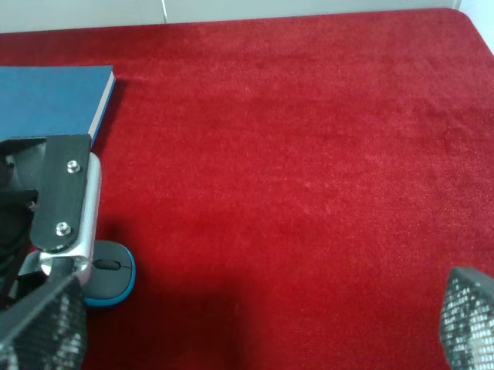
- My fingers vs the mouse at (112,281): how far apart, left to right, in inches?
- left by 4.2 in
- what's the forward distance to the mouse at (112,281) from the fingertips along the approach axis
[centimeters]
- 21.1 cm
